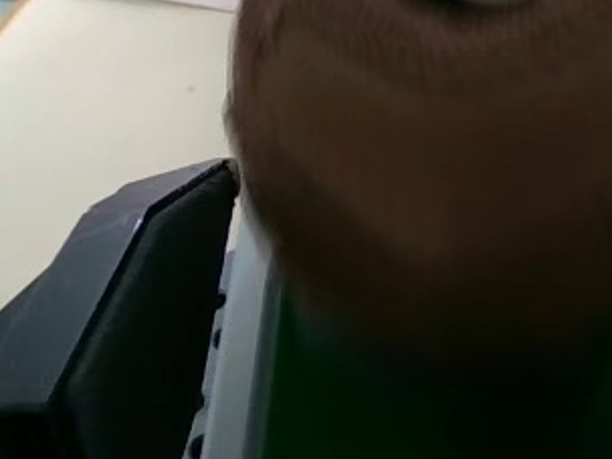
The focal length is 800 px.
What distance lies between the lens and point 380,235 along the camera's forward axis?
0.085m

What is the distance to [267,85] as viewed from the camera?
0.088 m

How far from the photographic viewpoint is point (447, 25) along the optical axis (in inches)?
2.94

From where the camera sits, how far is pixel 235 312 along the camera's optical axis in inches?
4.35

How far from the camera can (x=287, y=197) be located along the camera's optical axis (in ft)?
0.294

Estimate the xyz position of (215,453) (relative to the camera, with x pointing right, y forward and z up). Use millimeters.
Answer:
(-10, 100, -26)

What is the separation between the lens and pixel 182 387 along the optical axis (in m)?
0.083

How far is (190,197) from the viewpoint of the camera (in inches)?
3.40

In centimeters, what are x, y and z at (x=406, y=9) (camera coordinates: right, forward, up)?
(1.0, 7.7, 2.2)

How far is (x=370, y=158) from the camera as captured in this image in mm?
81

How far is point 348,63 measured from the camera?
0.079 meters

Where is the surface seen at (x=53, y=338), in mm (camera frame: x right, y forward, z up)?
(-20, 68, -8)
